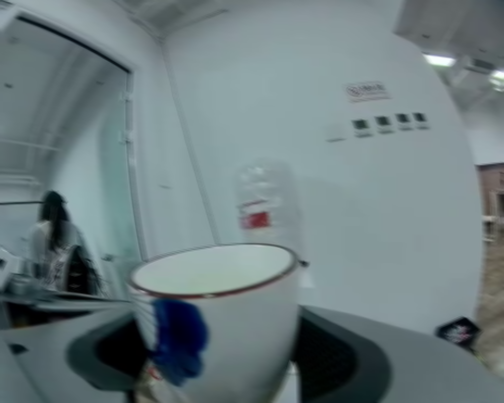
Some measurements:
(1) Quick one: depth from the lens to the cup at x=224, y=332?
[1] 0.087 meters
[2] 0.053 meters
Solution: 2
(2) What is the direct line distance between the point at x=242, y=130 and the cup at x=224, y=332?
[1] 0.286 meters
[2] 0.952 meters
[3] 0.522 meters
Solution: 2
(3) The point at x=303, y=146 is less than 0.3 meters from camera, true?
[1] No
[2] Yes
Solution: 1
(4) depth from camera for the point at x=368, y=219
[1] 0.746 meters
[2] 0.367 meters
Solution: 1
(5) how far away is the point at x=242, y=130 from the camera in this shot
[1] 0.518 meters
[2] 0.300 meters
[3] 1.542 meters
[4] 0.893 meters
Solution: 4
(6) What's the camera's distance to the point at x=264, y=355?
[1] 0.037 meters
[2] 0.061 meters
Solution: 2
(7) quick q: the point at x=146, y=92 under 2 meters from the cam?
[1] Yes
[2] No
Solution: 1
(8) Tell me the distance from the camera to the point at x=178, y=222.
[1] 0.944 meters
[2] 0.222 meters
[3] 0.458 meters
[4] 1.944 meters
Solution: 1
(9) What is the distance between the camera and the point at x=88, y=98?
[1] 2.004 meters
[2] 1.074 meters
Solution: 2
